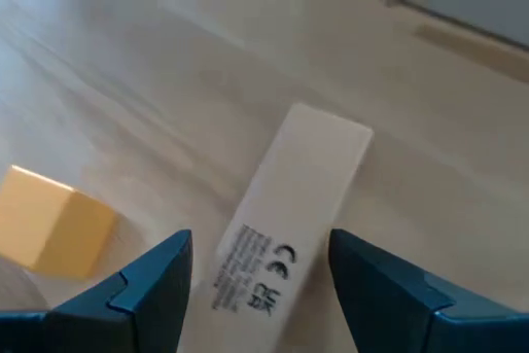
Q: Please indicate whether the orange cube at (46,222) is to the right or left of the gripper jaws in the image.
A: left
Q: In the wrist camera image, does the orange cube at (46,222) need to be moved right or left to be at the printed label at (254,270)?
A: right
